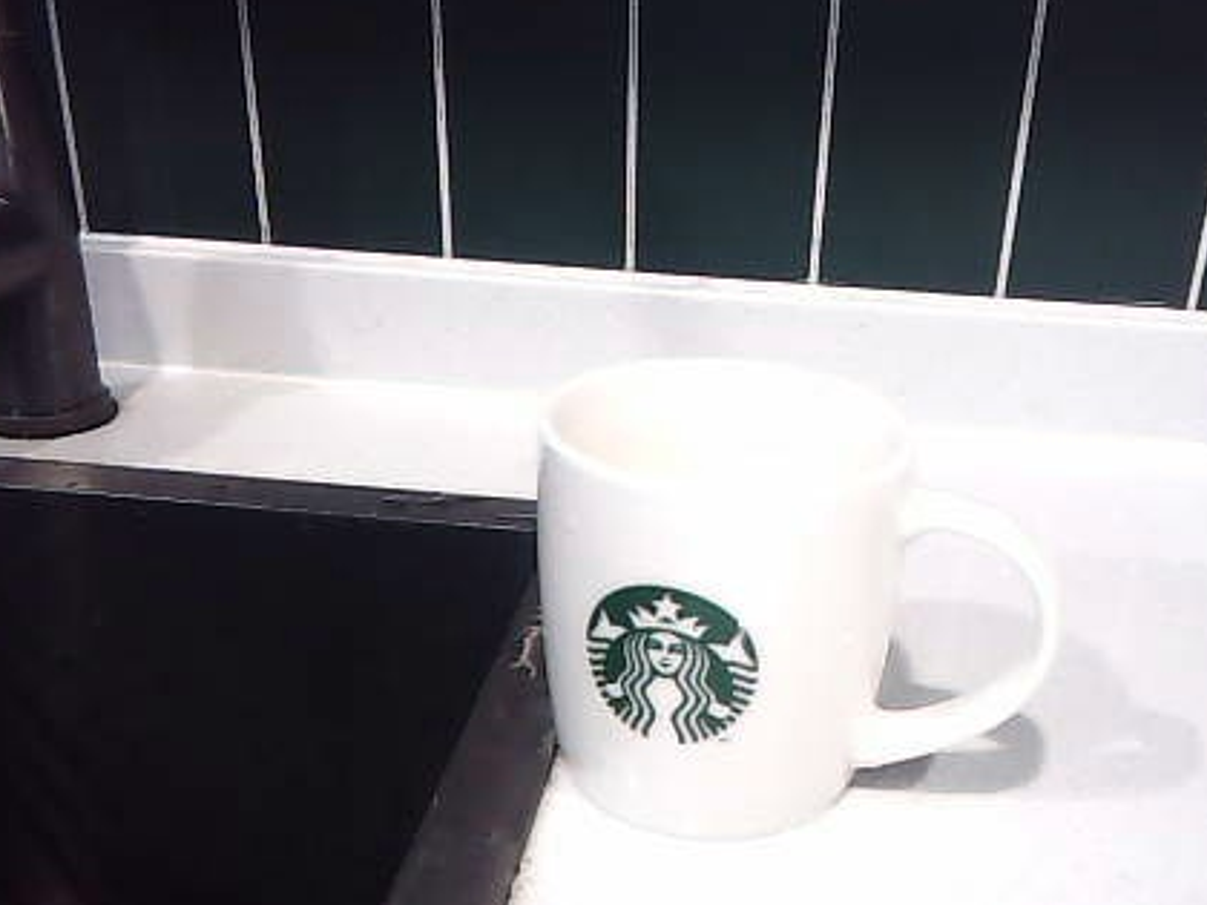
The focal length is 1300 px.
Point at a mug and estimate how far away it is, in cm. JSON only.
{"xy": [714, 599], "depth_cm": 27.3}
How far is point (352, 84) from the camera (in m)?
0.526
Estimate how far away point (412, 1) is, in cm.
51.0
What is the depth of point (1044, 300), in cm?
53.8
